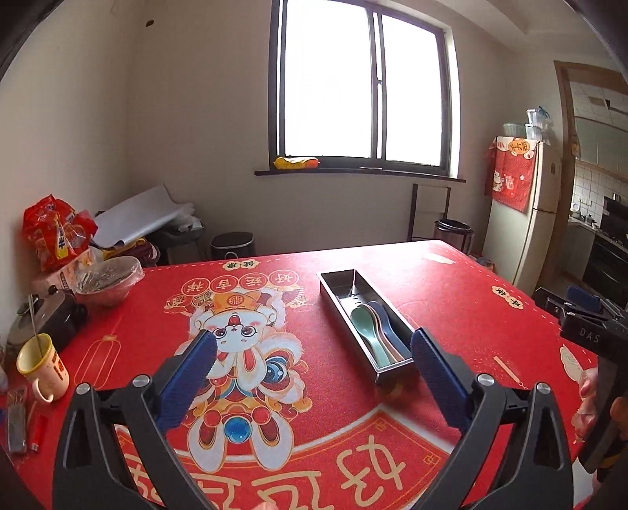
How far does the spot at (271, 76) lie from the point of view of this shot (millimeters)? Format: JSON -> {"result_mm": 1069}
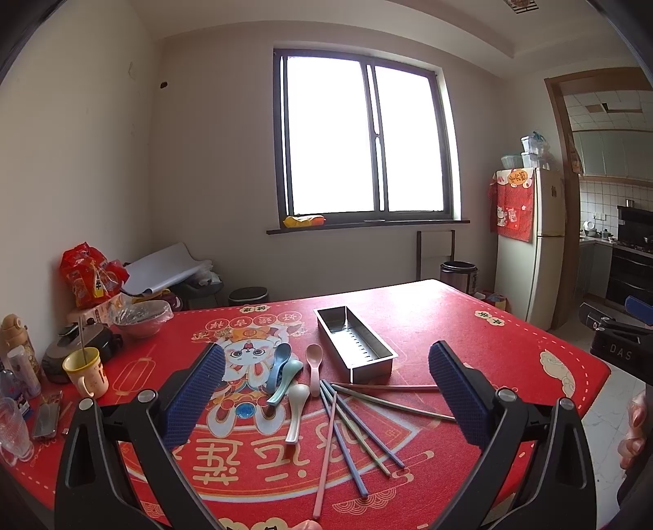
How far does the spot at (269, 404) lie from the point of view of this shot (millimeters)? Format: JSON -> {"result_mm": 358}
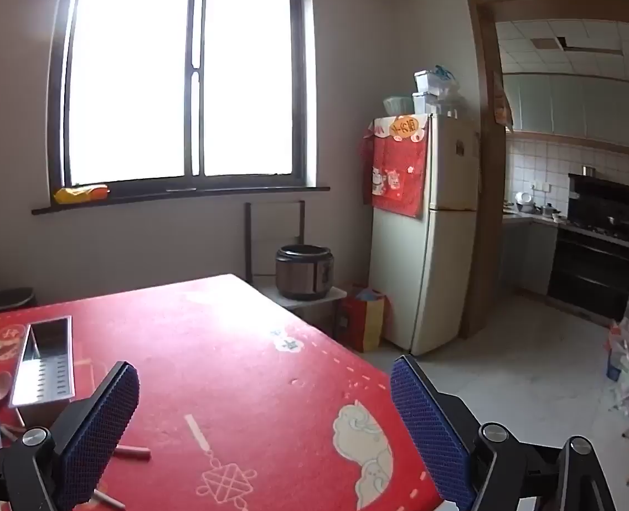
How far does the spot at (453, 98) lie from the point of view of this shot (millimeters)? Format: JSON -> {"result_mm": 1725}
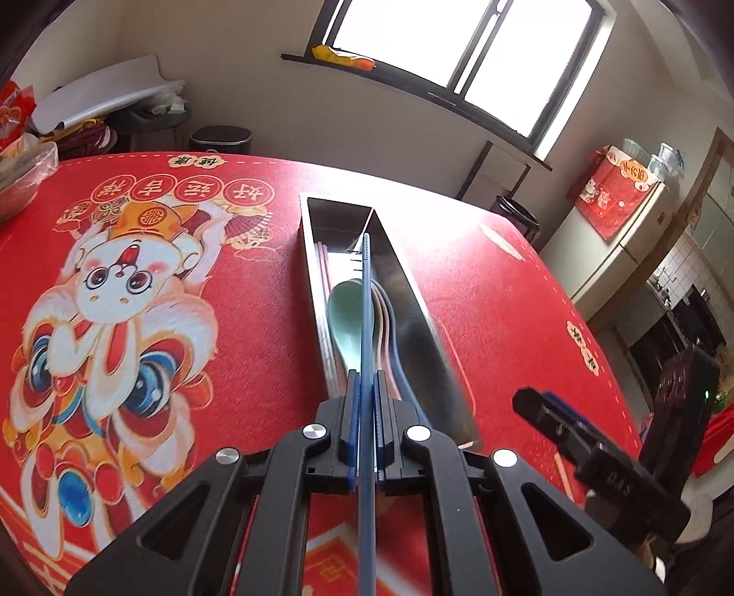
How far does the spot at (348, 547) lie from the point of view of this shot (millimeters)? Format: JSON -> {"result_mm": 127}
